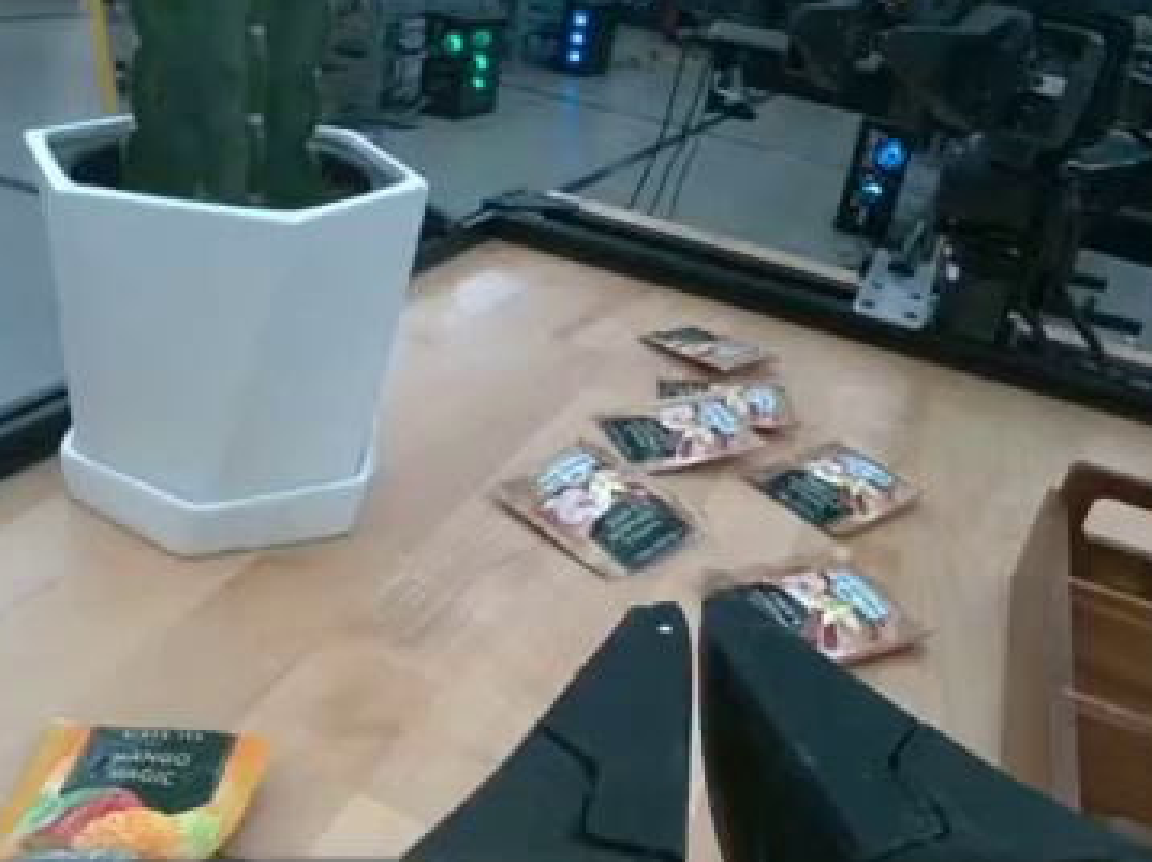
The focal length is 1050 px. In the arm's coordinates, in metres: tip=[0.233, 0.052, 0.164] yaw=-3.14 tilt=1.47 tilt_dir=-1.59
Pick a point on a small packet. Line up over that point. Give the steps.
Small packet: at (596, 509)
Where the gripper would land: below the picture
Gap right in the picture: about 0.023 m
Gap up in the picture: about 0.325 m
Picture right, in the arm's axes = (cos(yaw), sin(yaw)) = (cos(-3.14), sin(-3.14)) = (-1.000, -0.002)
Picture up, in the arm's axes = (-sin(yaw), cos(yaw)) = (0.002, -1.000)
Move = gap right * picture right + gap up * picture up = 0.023 * (-1.000, -0.002) + 0.325 * (0.002, -1.000) = (-0.022, -0.325) m
Target = tip + move = (0.233, 0.052) + (-0.022, -0.325) = (0.211, -0.273) m
Distance to move = sqrt((-0.022)^2 + (-0.325)^2) = 0.326 m
Lined up already (within 0.02 m)? 0.326 >= 0.02, so no
